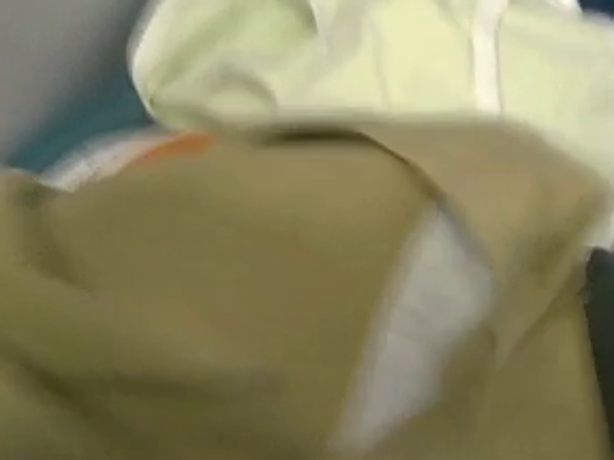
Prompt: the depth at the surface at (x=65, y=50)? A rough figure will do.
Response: 0.30 metres

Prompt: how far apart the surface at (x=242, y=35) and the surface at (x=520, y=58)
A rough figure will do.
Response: 0.10 metres

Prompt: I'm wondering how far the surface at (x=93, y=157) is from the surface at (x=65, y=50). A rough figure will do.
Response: 0.04 metres

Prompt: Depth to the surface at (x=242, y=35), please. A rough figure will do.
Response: 0.28 metres

